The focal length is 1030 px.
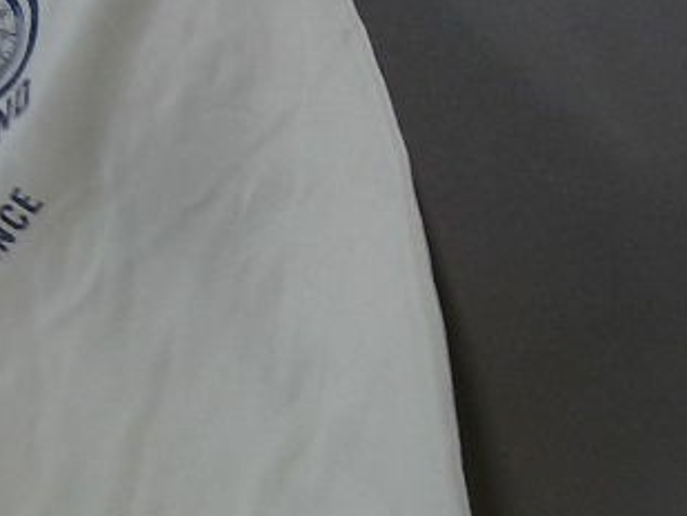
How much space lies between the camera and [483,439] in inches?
10.08

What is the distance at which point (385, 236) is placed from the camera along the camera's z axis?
0.27m

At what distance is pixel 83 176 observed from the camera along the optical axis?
301 millimetres

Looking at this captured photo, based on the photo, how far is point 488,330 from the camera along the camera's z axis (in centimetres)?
26.0

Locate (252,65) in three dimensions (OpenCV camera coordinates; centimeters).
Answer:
(-2.6, -5.5, 29.0)

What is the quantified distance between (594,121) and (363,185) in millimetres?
63

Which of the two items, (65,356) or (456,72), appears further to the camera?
(65,356)

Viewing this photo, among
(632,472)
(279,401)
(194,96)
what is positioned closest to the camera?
(632,472)

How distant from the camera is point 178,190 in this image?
0.958ft

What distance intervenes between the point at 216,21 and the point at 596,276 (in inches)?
5.13

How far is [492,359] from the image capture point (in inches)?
10.17

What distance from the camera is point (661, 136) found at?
0.25 meters

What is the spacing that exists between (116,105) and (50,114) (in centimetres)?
2.1

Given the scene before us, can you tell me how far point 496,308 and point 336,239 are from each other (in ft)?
0.15

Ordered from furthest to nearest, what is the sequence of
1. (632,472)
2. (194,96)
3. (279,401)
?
(194,96)
(279,401)
(632,472)

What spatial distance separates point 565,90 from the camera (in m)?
0.26

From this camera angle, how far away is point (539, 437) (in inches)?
9.92

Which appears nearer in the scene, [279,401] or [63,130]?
[279,401]

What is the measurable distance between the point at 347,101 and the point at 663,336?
0.10 metres

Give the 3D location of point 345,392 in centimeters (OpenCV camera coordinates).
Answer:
(0.1, 3.4, 26.1)

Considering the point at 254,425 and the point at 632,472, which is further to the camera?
the point at 254,425

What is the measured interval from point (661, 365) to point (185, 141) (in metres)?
0.14

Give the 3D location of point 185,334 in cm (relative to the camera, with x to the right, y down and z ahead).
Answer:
(-4.3, 2.1, 28.5)
